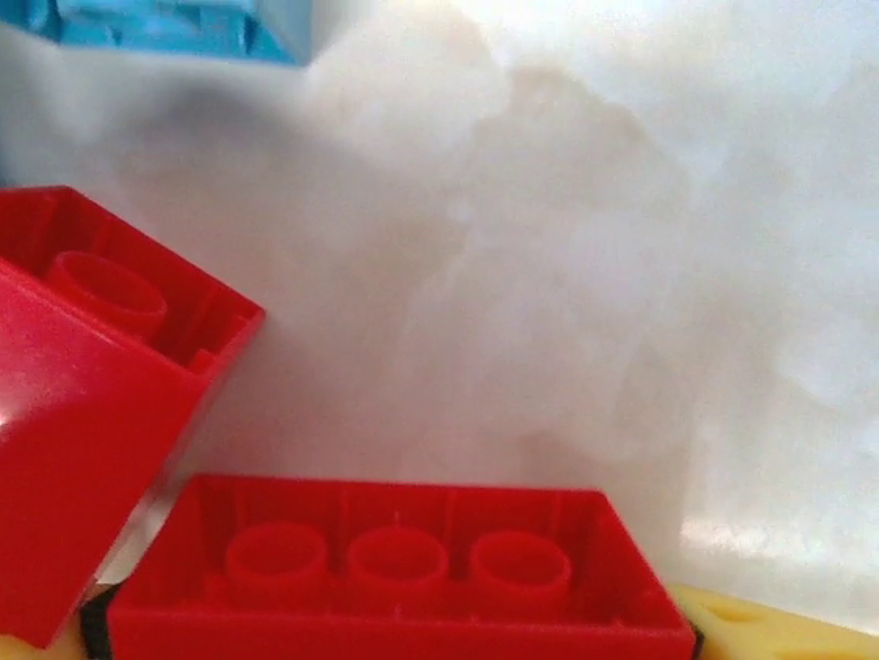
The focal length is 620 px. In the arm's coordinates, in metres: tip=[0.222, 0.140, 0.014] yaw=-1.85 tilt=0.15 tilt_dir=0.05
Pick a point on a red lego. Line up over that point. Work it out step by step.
Red lego: pixel (394, 610)
Going straight down, the gripper lands at: (382, 614)
Error right in the image ≈ 0.002 m
Error up in the image ≈ 0.013 m
Image right, in the arm's axes = (cos(yaw), sin(yaw)) = (cos(-1.85), sin(-1.85)) = (-0.276, -0.961)
Image up, in the arm's axes = (-sin(yaw), cos(yaw)) = (0.961, -0.276)
Move = error right · image right + error up · image up = 0.002 · (-0.276, -0.961) + 0.013 · (0.961, -0.276) = (0.012, -0.006) m
Goal = tip + move = (0.222, 0.140) + (0.012, -0.006) = (0.234, 0.134) m
Length of the move = √(0.012² + (-0.006)²) = 0.013 m
Lined up before moving (within 0.02 m)? 0.013 < 0.02, so yes
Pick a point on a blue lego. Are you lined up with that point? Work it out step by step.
Blue lego: pixel (143, 24)
Going straight down, the gripper lands at: (382, 614)
Error right in the image ≈ -0.027 m
Error up in the image ≈ 0.081 m
Image right, in the arm's axes = (cos(yaw), sin(yaw)) = (cos(-1.85), sin(-1.85)) = (-0.276, -0.961)
Image up, in the arm's axes = (-sin(yaw), cos(yaw)) = (0.961, -0.276)
Move = error right · image right + error up · image up = -0.027 · (-0.276, -0.961) + 0.081 · (0.961, -0.276) = (0.085, 0.004) m
Goal = tip + move = (0.222, 0.140) + (0.085, 0.004) = (0.307, 0.144) m
Length of the move = √(0.085² + 0.004²) = 0.085 m
Lined up (within 0.02 m)? 0.085 ≥ 0.02, so no
